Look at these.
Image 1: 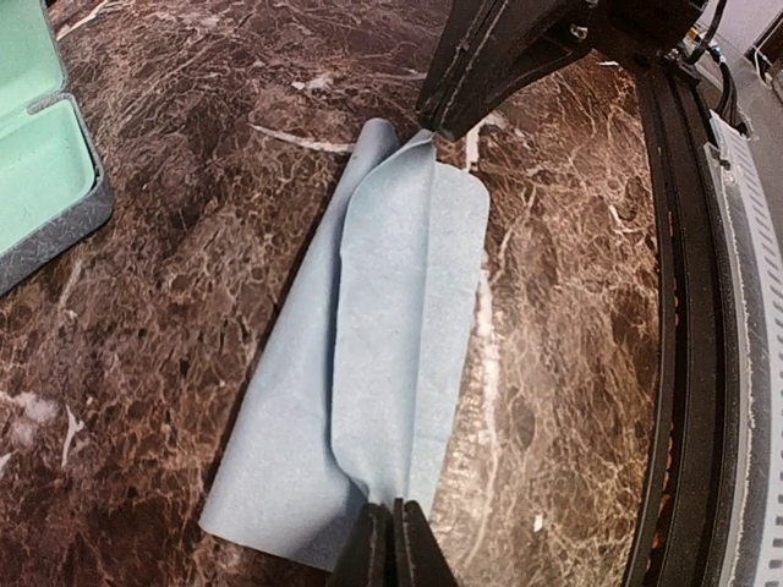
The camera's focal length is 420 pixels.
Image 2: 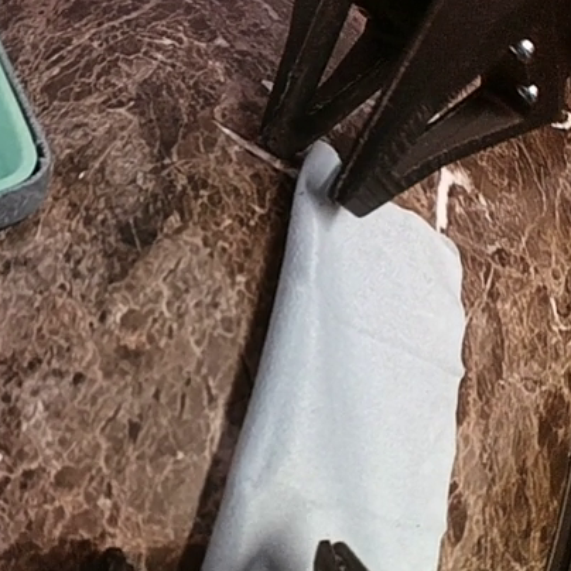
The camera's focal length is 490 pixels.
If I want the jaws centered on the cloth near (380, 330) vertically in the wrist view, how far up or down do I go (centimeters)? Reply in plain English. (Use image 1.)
Aligning the fingers with the cloth near (380, 330), as seen in the wrist camera, takes a vertical move of 3.0 centimetres up.

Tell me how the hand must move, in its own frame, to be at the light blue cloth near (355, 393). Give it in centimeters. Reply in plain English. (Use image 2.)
I can touch the light blue cloth near (355, 393) with my fingertips by moving 3.5 centimetres right, 1.5 centimetres up and 4.4 centimetres forward.

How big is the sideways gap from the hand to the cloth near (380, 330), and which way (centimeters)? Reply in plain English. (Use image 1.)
With respect to the gripper tips, the lateral displacement of the cloth near (380, 330) is 0.3 centimetres left.

